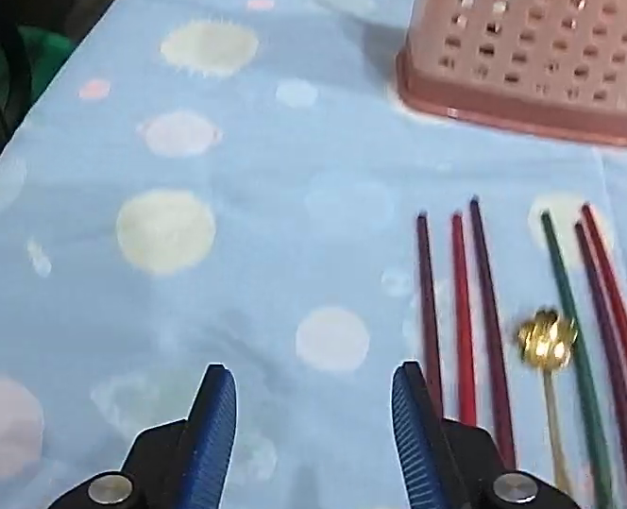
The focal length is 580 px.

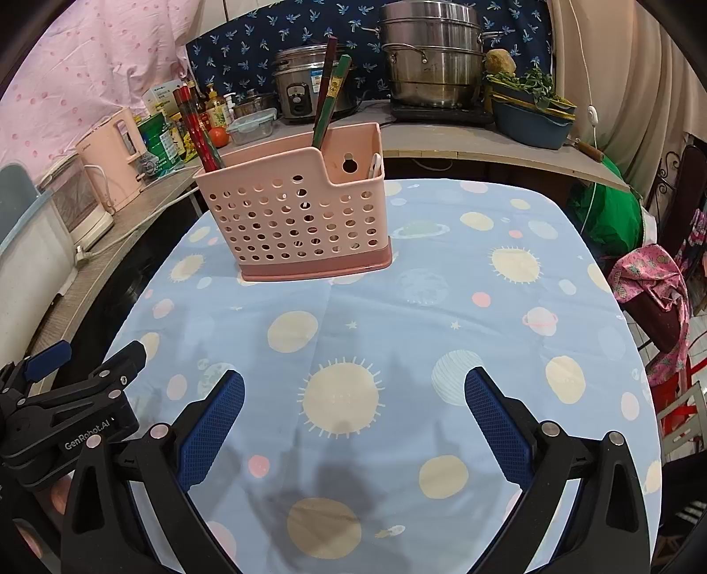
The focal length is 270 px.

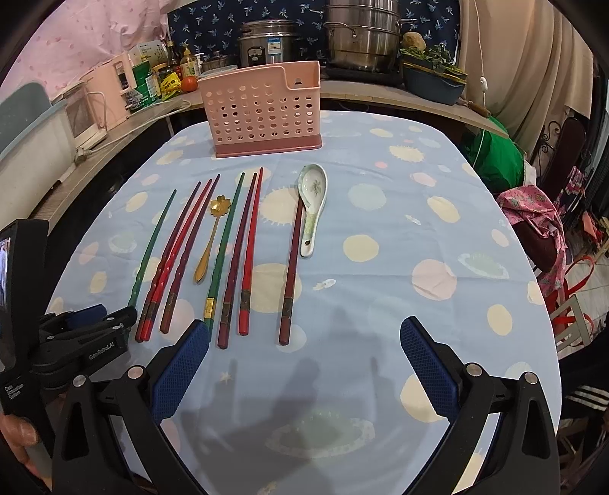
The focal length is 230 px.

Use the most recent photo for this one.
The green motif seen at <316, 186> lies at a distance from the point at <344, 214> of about 4.8 cm.
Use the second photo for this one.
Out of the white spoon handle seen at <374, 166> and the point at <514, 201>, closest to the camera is the white spoon handle seen at <374, 166>.
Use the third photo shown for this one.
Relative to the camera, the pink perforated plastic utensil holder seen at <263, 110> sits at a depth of 30.3 cm.
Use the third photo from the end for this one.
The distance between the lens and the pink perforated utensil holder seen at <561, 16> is 26.1 cm.
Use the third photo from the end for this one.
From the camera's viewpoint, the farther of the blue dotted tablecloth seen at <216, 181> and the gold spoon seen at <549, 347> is the blue dotted tablecloth.
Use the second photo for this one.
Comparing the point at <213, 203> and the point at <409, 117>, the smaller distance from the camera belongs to the point at <213, 203>.
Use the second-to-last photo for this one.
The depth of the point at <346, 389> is 21.4 cm.
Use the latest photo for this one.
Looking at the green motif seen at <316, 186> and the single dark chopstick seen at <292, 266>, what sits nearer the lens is the single dark chopstick.
